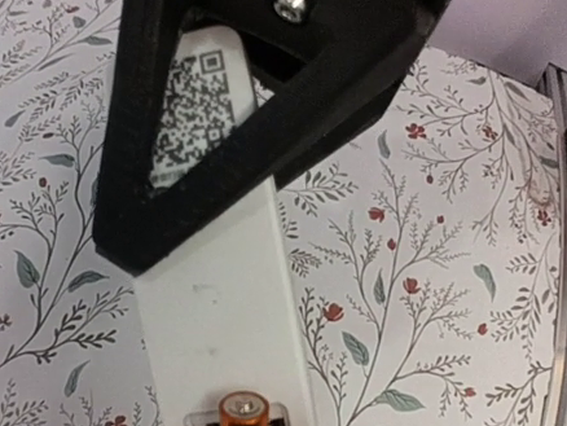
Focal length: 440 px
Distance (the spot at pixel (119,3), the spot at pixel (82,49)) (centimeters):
9.6
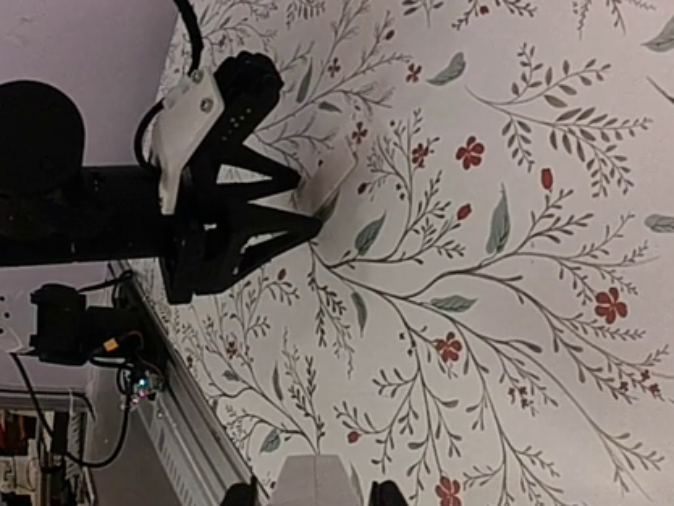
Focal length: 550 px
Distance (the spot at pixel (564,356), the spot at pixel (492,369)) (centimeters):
3.9
